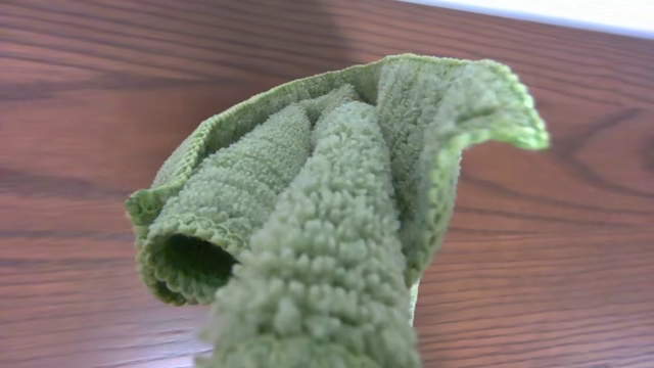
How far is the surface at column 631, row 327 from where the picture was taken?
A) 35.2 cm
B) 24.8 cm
B
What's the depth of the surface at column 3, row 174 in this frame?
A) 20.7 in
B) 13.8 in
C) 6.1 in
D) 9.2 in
C
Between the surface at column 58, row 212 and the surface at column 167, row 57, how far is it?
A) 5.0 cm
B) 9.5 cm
B
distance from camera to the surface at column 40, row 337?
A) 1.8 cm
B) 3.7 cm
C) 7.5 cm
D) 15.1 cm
D
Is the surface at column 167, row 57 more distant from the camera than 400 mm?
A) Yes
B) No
B
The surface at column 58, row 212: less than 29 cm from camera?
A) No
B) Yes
B
